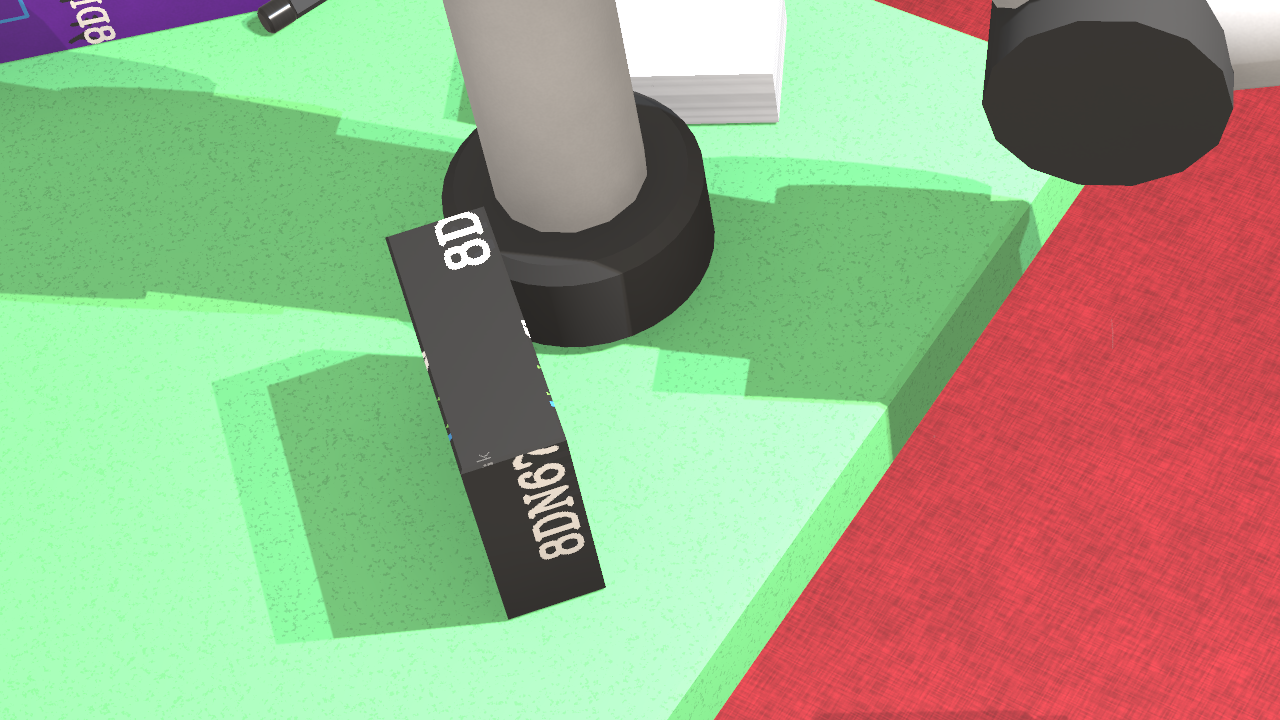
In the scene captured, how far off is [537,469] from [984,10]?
3.826 feet

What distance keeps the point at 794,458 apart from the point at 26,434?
218 mm

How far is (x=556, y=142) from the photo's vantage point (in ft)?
2.17

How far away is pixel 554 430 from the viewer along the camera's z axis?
2.001ft

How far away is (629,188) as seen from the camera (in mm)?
689

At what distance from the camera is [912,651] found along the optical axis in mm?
1430

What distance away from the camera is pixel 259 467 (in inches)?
27.57

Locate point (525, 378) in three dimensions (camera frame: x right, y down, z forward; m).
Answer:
(-0.028, 0.004, 0.620)

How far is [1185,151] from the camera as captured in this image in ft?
1.93

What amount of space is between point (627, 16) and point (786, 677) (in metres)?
0.74

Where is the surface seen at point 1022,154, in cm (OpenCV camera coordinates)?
(9.0, -4.8, 59.8)

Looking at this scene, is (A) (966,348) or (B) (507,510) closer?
(B) (507,510)

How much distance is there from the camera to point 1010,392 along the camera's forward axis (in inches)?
60.17

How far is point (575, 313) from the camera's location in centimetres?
69.4

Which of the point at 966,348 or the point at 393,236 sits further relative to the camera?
the point at 966,348

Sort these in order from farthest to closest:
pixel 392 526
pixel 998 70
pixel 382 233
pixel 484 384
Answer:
pixel 382 233 → pixel 392 526 → pixel 484 384 → pixel 998 70

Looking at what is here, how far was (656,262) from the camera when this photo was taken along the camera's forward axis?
68.9 cm

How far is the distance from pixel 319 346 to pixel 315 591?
8.2 centimetres

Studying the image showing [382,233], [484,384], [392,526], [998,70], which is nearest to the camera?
[998,70]

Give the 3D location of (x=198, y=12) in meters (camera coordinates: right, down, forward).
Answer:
(-0.139, -0.110, 0.806)

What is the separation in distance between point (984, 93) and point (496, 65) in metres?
0.13

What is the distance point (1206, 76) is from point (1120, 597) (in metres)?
0.90

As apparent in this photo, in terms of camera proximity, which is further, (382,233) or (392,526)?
(382,233)
